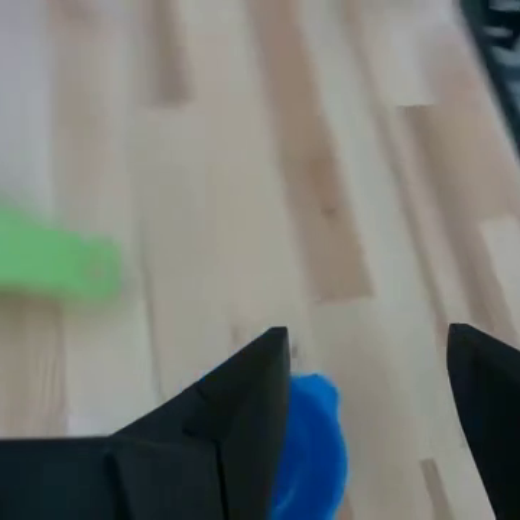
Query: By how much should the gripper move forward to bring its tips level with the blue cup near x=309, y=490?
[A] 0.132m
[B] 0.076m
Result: B
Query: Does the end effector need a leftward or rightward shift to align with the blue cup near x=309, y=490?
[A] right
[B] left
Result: B
